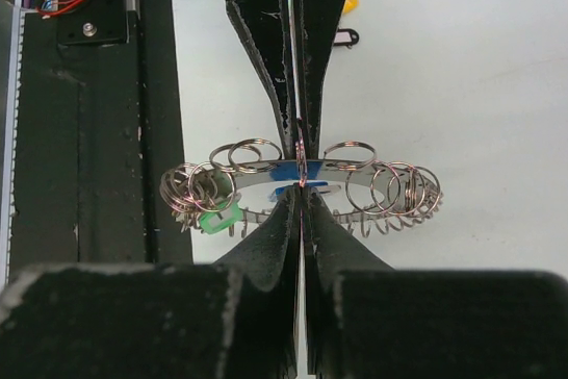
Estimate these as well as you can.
left or right to line up w/ the green-tagged key? left
After going 36 mm forward, am I still short of the green-tagged key? True or false? False
